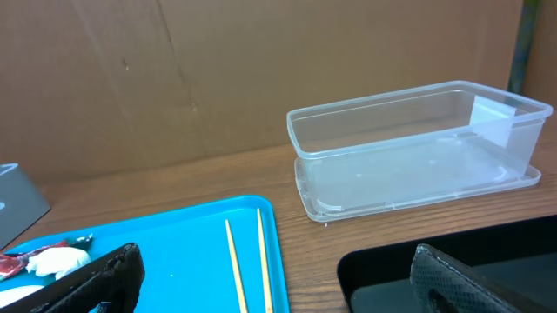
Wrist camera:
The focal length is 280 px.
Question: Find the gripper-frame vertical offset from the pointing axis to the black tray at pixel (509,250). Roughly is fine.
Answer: The up/down move of the end effector in its own frame that lines it up with the black tray at pixel (509,250) is 0.13 m down.

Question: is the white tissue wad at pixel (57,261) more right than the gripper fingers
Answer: no

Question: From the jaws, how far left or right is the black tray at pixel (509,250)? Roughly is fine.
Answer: My estimate is 0.23 m to the right.

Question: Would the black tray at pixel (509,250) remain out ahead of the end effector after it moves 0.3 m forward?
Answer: no

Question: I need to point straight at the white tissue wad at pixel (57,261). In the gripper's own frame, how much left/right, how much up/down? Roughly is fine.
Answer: The gripper should go 0.28 m to the left and 0.20 m down.

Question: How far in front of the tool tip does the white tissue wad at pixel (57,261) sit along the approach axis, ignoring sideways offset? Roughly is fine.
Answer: Still 0.19 m.

